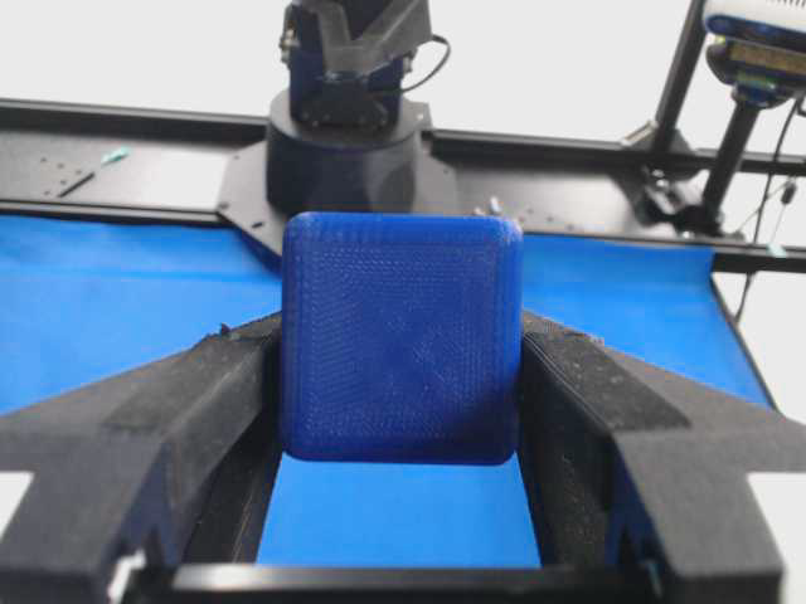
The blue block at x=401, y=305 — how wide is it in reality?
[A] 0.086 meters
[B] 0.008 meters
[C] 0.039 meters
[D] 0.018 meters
C
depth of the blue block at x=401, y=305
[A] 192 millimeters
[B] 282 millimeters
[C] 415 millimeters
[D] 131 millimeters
D
